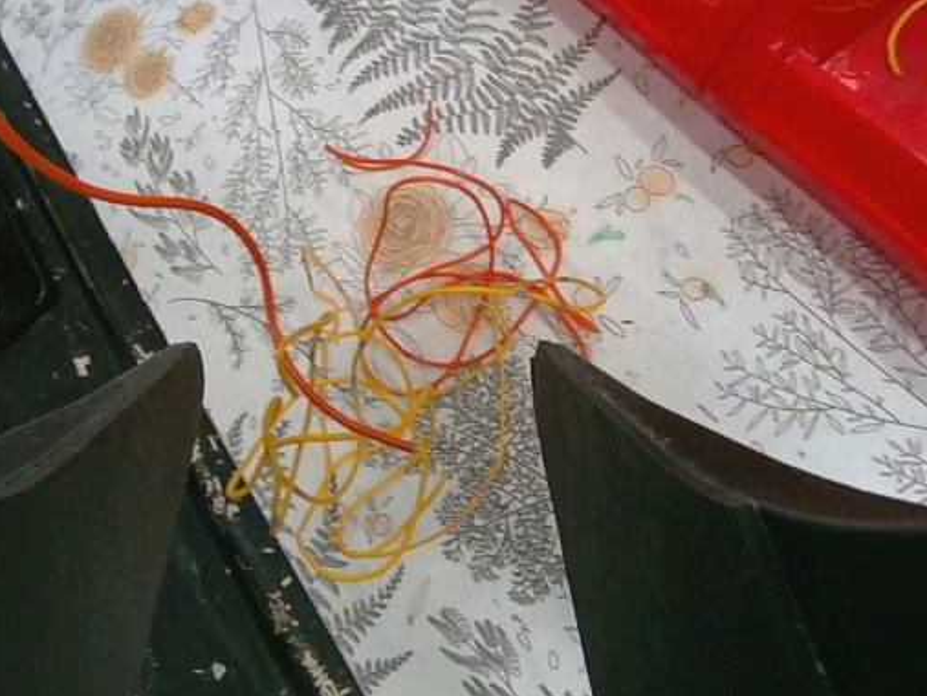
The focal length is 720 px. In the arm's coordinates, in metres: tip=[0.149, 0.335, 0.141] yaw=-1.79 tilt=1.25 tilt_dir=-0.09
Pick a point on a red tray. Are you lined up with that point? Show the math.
Red tray: pixel (768, 24)
Going straight down, the gripper lands at: (495, 437)
Offset right in the picture ≈ 0.102 m
Offset up in the picture ≈ 0.110 m
Picture right, in the arm's axes = (cos(yaw), sin(yaw)) = (cos(-1.79), sin(-1.79)) = (-0.217, -0.976)
Picture up, in the arm's axes = (-sin(yaw), cos(yaw)) = (0.976, -0.217)
Move = offset right · picture right + offset up · picture up = 0.102 · (-0.217, -0.976) + 0.110 · (0.976, -0.217) = (0.085, -0.123) m
Target = tip + move = (0.149, 0.335) + (0.085, -0.123) = (0.234, 0.212) m
Distance to move = √(0.085² + (-0.123)²) = 0.150 m
Lined up (within 0.02 m)? 0.150 ≥ 0.02, so no
